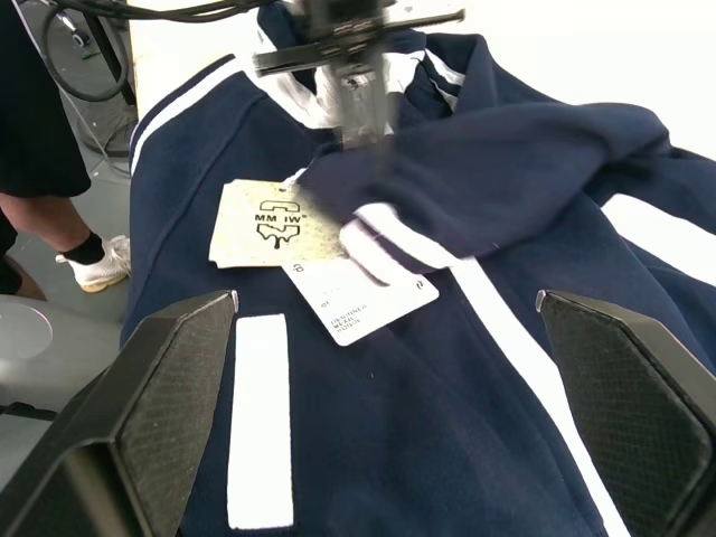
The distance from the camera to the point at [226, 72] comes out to 12.4 inches.
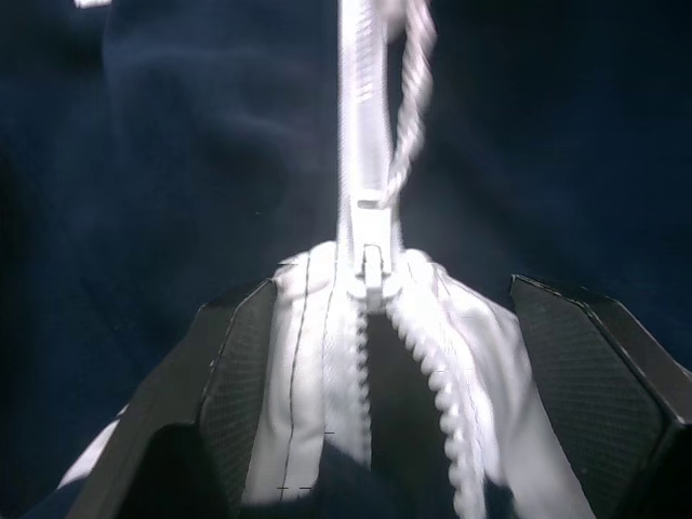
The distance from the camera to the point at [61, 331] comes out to 4.2 inches.
